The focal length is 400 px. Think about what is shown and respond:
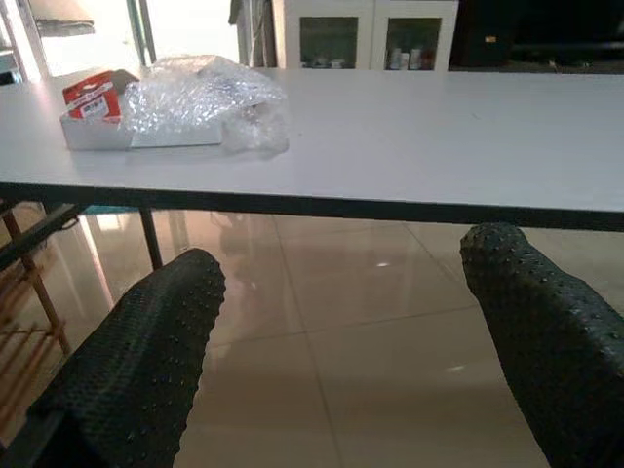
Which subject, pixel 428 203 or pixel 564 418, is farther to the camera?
pixel 428 203

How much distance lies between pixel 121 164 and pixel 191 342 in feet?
1.010

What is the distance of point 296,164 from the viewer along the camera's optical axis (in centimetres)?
34.1

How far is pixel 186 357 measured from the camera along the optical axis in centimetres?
7.8

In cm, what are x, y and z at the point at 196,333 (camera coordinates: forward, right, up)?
(8.3, -2.5, -2.1)

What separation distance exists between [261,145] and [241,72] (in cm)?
11.5

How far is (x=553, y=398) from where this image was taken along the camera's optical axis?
6.8 centimetres

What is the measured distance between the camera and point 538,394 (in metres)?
0.072

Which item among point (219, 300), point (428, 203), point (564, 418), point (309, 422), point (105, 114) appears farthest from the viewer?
point (309, 422)

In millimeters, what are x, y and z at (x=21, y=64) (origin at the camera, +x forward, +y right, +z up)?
(1567, -1168, 675)

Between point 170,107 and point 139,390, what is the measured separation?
36.4 centimetres

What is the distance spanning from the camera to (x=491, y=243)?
0.084m

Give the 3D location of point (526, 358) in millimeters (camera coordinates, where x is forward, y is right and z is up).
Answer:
(74, 40, -24)

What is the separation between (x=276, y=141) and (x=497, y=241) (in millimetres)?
324

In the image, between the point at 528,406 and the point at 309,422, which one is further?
the point at 309,422

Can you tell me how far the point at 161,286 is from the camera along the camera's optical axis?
0.250 feet

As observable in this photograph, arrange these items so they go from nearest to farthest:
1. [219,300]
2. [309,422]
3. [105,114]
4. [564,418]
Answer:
[564,418], [219,300], [105,114], [309,422]

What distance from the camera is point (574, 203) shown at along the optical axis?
0.279 m

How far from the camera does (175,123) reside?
377 millimetres

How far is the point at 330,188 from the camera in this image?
0.301 meters

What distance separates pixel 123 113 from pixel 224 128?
92mm

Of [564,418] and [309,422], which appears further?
[309,422]

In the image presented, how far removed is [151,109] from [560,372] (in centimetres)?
38.7
